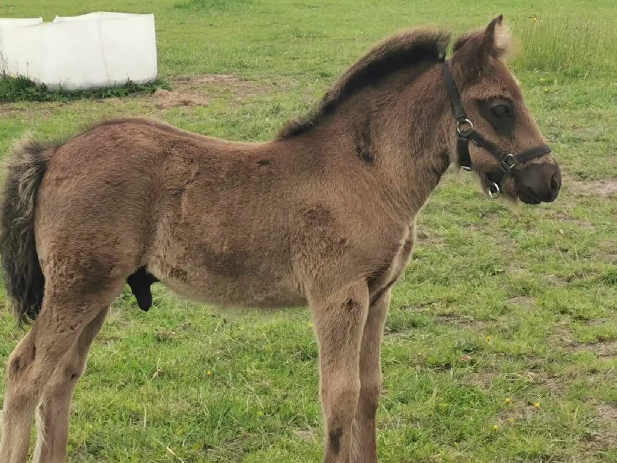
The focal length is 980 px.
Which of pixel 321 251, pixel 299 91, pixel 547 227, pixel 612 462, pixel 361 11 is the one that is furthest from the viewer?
pixel 361 11

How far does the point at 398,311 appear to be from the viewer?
18.3ft

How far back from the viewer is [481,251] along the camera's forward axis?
6.51m

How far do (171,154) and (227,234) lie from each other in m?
0.38

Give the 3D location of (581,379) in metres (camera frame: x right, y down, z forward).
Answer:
(1.31, 0.71, 4.80)

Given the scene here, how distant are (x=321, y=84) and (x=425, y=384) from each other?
7074mm

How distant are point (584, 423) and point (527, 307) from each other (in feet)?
4.34

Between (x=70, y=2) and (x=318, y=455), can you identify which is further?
(x=70, y=2)

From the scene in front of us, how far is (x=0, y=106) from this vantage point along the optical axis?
10.9 metres

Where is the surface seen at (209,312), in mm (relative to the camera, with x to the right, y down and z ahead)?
(-564, 464, 5576)

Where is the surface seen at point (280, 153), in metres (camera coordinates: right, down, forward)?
(-0.11, -0.30, 3.72)

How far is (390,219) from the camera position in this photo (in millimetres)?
3577

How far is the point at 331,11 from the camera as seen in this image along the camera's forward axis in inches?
703

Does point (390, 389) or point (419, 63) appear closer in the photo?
point (419, 63)

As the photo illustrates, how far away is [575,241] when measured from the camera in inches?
263

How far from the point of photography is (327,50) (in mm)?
13691

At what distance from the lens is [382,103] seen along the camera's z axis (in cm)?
371

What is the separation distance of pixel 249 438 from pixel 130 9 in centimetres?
1536

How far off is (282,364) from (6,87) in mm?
7479

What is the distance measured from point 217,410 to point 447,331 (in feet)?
4.89

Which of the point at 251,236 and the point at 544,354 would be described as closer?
the point at 251,236

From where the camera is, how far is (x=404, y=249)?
12.1 feet

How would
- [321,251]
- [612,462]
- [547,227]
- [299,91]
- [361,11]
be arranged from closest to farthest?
[321,251], [612,462], [547,227], [299,91], [361,11]
